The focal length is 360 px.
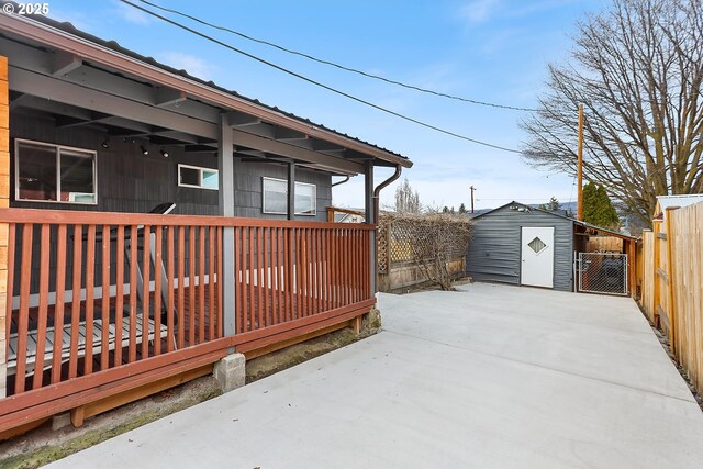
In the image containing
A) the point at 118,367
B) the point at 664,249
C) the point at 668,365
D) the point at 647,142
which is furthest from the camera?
the point at 647,142

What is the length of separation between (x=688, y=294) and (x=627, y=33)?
13.3 metres

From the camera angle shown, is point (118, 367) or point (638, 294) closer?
point (118, 367)

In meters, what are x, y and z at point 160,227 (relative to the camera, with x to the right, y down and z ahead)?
(-1.43, -0.05, 2.71)

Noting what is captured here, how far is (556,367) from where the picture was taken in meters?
3.81

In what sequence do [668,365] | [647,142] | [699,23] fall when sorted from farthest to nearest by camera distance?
[647,142] → [699,23] → [668,365]

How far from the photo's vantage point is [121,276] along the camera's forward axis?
8.02ft

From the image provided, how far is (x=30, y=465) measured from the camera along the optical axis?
205 centimetres

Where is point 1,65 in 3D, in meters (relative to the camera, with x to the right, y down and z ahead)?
(-1.94, -0.94, 1.99)

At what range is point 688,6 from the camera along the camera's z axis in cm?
1080

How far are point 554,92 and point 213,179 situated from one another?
1395 cm

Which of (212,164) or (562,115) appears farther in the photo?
(562,115)

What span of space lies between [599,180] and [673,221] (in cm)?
1140

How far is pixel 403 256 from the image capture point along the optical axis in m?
9.13

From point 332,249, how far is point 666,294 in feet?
15.3

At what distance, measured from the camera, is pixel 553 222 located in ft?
32.1

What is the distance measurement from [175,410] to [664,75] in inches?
646

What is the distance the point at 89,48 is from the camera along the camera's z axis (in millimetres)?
2057

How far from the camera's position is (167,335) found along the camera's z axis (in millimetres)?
2781

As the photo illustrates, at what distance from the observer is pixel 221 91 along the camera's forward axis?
2.83 metres

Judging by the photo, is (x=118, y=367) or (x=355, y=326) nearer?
(x=118, y=367)

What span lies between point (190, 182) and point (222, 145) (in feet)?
8.64

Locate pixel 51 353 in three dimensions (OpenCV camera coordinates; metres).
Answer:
(-2.10, 0.83, 2.52)
